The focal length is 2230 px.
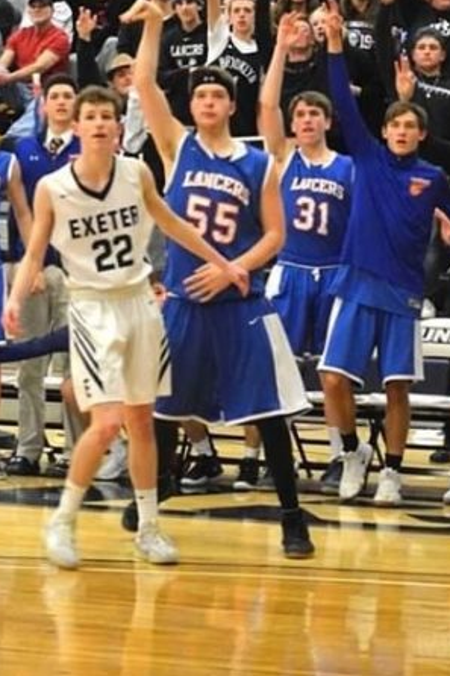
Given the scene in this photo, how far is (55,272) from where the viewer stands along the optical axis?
12149 millimetres

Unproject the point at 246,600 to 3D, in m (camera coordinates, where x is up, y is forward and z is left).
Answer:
(-0.99, 8.48, -0.08)

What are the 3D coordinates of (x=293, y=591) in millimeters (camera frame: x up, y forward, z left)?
(-984, 8699, -264)

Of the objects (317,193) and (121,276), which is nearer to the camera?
(121,276)

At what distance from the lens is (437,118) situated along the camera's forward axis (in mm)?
13378

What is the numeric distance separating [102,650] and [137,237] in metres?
2.15

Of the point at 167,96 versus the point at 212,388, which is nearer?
the point at 212,388

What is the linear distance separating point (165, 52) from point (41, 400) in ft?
11.4

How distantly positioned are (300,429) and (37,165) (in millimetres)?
3123

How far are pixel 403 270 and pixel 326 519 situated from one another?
1398mm

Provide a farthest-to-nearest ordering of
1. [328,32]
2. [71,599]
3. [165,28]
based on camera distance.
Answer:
[165,28] > [328,32] > [71,599]

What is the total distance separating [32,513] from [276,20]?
4.22 m

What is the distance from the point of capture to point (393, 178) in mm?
11248

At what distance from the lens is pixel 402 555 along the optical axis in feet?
31.6

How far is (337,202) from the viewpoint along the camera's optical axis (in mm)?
11678

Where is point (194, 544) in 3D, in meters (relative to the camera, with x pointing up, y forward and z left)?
(-0.90, 9.75, 0.13)

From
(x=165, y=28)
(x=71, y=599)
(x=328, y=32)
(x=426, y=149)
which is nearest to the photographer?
(x=71, y=599)

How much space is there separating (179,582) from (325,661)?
147 cm

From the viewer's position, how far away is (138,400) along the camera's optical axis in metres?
9.07

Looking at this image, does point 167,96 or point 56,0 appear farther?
point 56,0

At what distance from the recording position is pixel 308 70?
13.7 metres

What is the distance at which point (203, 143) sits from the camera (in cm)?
968

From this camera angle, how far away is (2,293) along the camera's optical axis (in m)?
11.9
